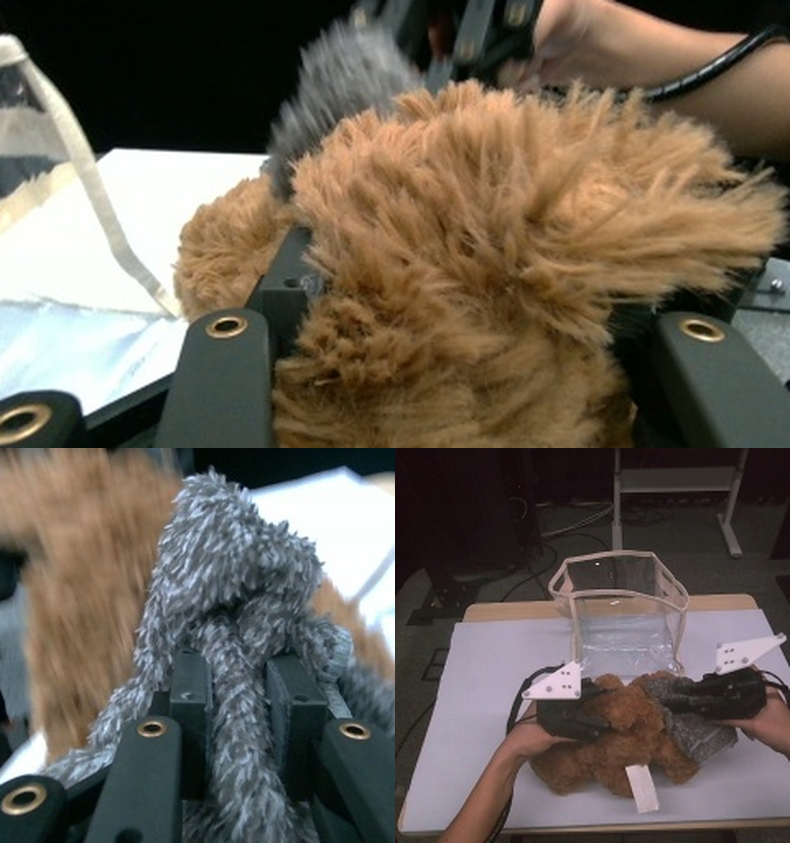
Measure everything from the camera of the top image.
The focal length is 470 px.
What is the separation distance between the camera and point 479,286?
78mm

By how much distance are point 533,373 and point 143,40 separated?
1.43m

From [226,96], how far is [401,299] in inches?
51.57

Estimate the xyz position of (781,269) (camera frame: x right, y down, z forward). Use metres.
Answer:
(1.040, 0.122, 1.261)

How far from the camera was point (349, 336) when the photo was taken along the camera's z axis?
77 mm

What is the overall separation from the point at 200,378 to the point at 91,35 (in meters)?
1.54

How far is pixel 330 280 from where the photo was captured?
3.20 inches

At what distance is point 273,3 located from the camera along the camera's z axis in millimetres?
1068

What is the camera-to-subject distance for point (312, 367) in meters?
0.08

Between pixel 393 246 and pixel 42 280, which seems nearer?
pixel 393 246

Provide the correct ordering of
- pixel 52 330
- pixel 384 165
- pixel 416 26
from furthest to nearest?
pixel 52 330
pixel 416 26
pixel 384 165

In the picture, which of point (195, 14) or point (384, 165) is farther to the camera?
point (195, 14)

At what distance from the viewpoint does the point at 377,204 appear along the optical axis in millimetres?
82

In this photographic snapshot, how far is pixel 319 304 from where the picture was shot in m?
0.08

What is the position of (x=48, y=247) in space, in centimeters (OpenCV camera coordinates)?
(-29.7, 2.0, 39.8)

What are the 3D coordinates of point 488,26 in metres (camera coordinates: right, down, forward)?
(0.034, -0.072, 0.171)

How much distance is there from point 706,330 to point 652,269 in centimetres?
1.2

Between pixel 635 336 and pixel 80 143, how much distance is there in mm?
257

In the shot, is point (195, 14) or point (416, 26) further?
point (195, 14)

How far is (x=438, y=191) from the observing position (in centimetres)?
8.1

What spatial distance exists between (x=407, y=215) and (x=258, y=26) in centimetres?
118.0

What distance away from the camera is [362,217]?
84 millimetres

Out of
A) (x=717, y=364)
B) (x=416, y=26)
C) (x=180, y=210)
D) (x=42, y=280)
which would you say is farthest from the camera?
(x=180, y=210)
